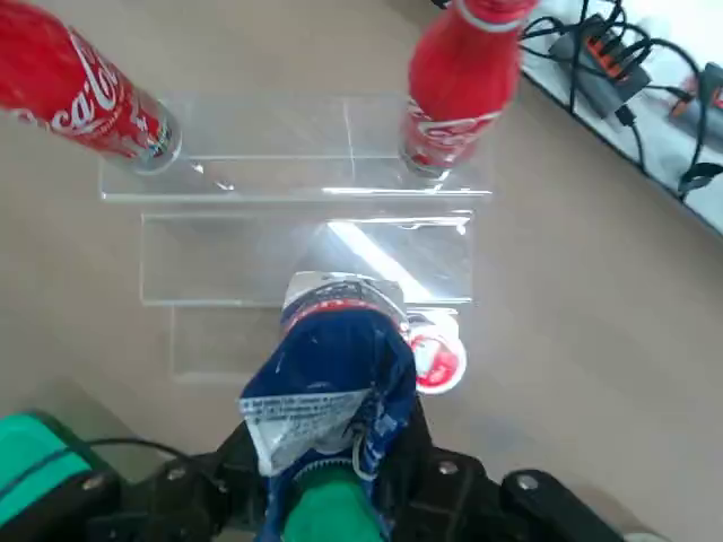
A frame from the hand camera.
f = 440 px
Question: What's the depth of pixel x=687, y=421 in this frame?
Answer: 456 millimeters

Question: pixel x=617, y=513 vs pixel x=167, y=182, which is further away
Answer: pixel x=617, y=513

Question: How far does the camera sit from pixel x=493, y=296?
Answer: 461 millimeters

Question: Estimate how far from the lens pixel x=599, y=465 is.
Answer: 457 millimeters

